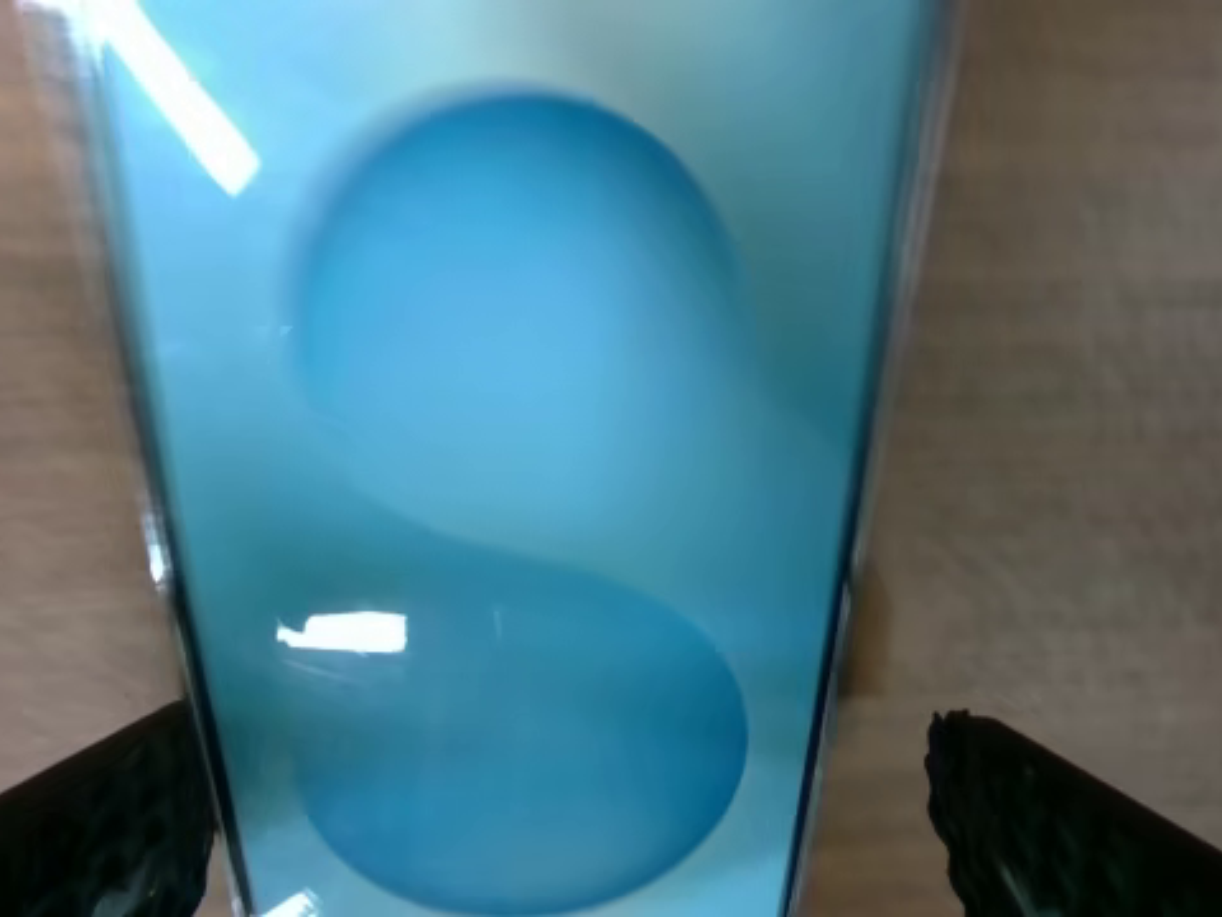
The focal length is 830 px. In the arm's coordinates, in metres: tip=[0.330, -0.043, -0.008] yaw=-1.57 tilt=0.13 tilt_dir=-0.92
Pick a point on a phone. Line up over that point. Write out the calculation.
Phone: pixel (510, 227)
Going straight down, the gripper lands at: (583, 730)
Error right in the picture: about -0.007 m
Error up in the picture: about 0.058 m
Picture right, in the arm's axes = (cos(yaw), sin(yaw)) = (cos(-1.57), sin(-1.57)) = (0.001, -1.000)
Picture up, in the arm's axes = (-sin(yaw), cos(yaw)) = (1.000, 0.001)
Move = error right * picture right + error up * picture up = -0.007 * (0.001, -1.000) + 0.058 * (1.000, 0.001) = (0.058, 0.007) m
New position = tip + move = (0.330, -0.043) + (0.058, 0.007) = (0.388, -0.036) m
Distance to move = sqrt(0.058^2 + 0.007^2) = 0.058 m
Lined up before moving (within 0.02 m)? 0.058 >= 0.02, so no
